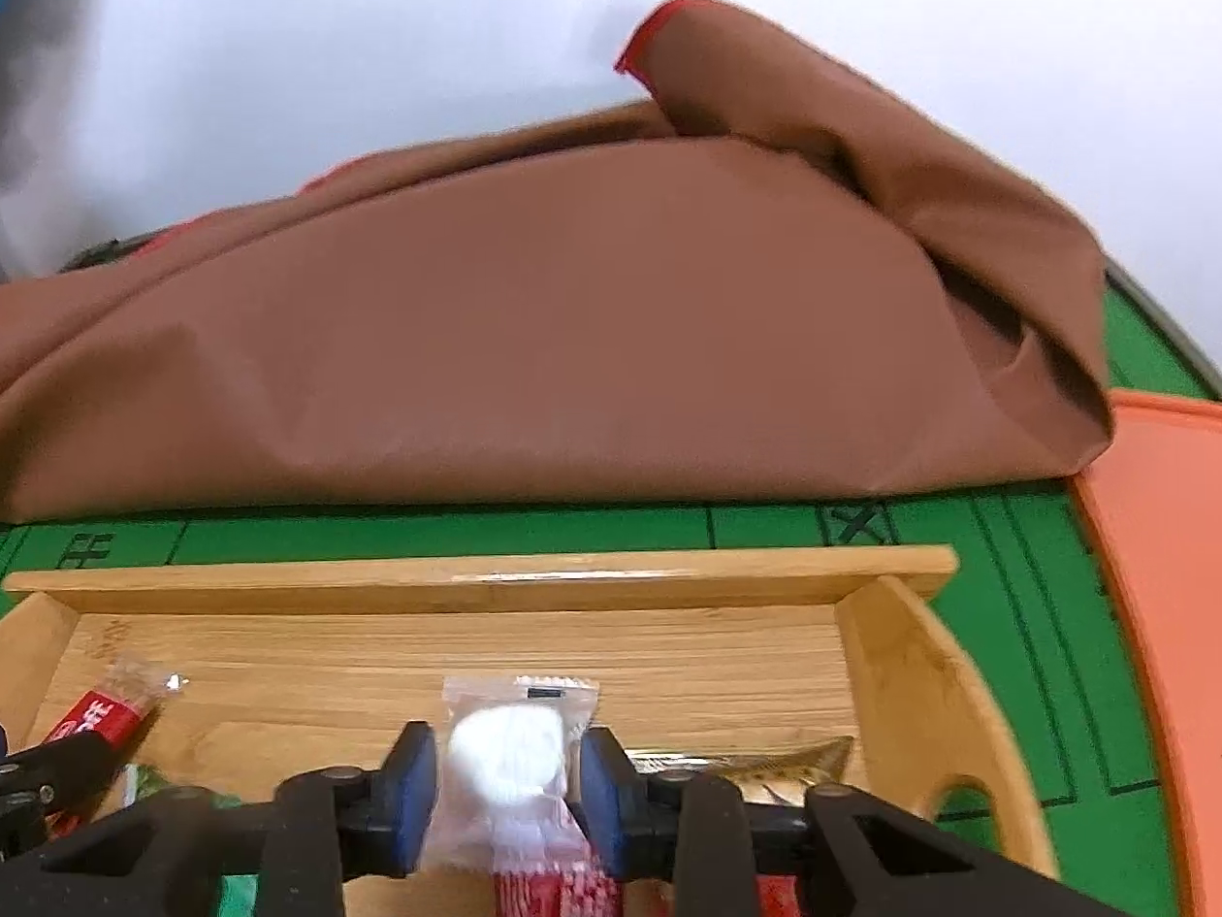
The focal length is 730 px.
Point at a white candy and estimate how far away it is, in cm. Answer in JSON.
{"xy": [506, 750], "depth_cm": 17.9}
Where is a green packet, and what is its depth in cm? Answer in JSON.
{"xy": [134, 776], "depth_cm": 18.8}
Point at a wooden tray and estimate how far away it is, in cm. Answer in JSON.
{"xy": [306, 667], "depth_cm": 23.9}
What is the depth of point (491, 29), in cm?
57.2
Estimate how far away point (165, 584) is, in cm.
25.5
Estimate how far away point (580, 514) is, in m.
0.284
